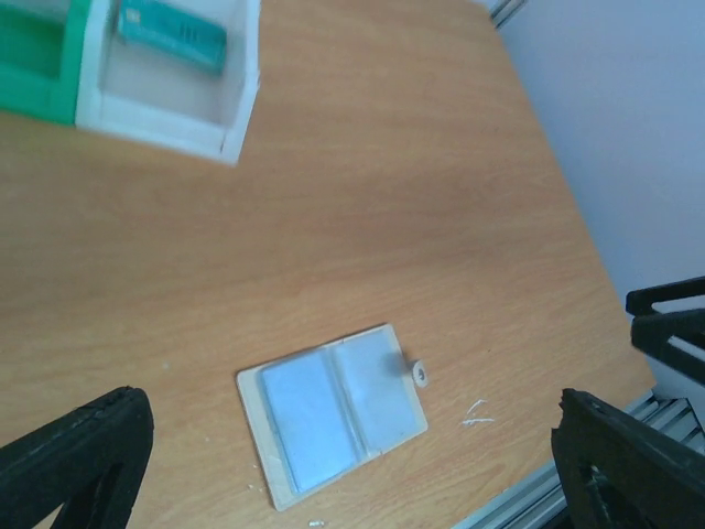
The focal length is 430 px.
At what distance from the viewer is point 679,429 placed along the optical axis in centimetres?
61.0

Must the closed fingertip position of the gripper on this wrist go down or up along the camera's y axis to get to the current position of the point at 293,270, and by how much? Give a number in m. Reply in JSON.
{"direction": "up", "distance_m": 0.025}

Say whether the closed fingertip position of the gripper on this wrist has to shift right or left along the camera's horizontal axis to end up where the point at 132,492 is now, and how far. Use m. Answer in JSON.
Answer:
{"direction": "left", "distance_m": 0.045}

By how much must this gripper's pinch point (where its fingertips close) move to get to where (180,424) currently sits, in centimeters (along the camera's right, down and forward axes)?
(-12.0, 8.2, 20.8)

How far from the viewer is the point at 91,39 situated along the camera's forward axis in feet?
0.954

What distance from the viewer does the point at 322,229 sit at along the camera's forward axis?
42.4 centimetres

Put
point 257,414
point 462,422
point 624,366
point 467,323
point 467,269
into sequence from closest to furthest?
point 257,414 → point 462,422 → point 467,323 → point 467,269 → point 624,366

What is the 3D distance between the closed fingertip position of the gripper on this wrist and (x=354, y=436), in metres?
0.285

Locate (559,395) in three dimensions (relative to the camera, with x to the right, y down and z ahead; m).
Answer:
(0.251, 0.160, 0.511)

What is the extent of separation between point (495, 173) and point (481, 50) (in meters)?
0.254

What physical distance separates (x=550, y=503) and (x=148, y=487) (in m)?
0.392

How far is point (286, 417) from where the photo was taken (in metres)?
0.336

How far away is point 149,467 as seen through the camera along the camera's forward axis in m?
0.285

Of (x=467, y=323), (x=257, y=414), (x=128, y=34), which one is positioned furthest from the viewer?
(x=467, y=323)

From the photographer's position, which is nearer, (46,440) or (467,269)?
(46,440)

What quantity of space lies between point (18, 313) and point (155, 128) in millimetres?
162

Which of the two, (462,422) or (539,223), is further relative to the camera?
(539,223)

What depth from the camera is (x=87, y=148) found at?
0.339m

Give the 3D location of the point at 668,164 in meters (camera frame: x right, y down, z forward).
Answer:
(0.461, -0.139, 0.616)

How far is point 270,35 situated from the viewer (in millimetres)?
483

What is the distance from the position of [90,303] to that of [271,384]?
14.3 cm

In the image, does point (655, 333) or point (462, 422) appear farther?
point (462, 422)

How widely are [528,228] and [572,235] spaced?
0.340 ft

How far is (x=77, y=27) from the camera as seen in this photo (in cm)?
28.7

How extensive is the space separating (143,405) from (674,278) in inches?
29.38

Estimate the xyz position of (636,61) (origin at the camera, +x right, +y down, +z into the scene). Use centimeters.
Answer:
(42.8, -29.8, 63.6)

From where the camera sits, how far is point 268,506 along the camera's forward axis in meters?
0.313
